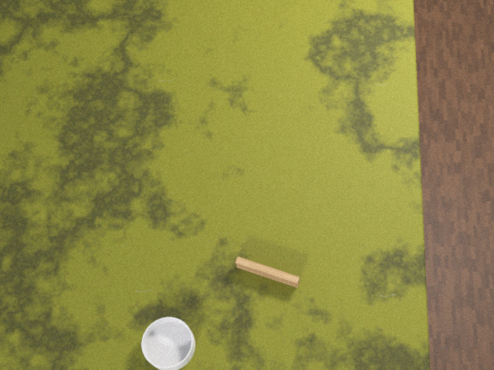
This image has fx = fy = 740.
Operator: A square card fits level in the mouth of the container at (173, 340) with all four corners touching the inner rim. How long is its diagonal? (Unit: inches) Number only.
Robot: 2.6
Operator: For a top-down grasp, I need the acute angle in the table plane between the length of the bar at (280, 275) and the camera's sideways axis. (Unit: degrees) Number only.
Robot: 21
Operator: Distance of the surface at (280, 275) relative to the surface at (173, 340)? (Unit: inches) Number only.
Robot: 6.7
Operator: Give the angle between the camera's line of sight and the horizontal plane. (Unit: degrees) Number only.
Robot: 67
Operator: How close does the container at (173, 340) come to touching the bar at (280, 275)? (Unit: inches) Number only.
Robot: 4.2
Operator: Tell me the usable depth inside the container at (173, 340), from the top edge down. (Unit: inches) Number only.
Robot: 0.8
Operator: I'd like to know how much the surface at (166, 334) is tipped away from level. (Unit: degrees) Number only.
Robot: 0
